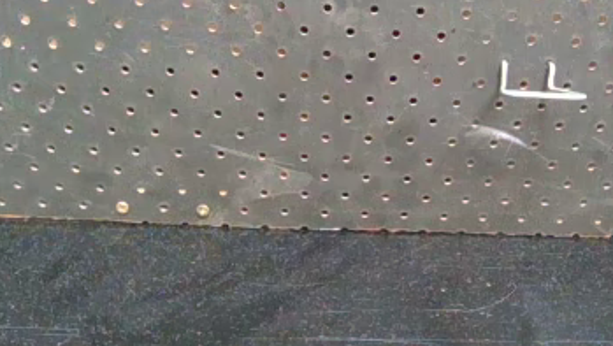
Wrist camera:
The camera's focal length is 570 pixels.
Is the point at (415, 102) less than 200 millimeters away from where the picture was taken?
no
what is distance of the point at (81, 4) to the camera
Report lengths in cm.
32.8 centimeters
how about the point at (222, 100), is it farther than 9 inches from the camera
yes
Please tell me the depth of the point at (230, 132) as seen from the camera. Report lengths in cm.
35.4 centimeters
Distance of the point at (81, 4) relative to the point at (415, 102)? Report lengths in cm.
19.6 centimeters
